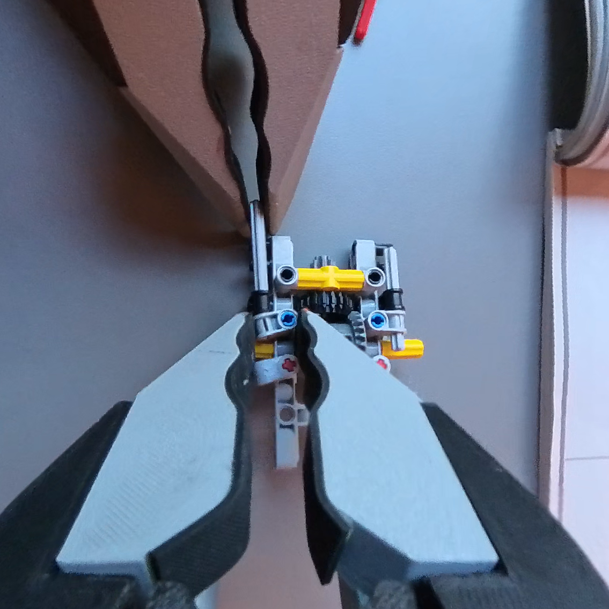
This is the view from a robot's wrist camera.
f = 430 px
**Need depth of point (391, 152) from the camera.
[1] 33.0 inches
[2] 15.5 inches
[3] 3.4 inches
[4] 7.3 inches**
4

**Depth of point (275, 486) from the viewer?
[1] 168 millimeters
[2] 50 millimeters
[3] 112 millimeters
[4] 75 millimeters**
1

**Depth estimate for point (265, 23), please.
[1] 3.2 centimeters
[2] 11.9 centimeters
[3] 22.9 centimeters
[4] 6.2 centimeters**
2

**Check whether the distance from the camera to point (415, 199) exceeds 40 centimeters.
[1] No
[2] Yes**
1

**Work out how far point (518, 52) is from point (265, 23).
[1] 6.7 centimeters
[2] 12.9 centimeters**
2

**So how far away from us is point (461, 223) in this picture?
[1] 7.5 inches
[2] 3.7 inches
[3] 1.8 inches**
1

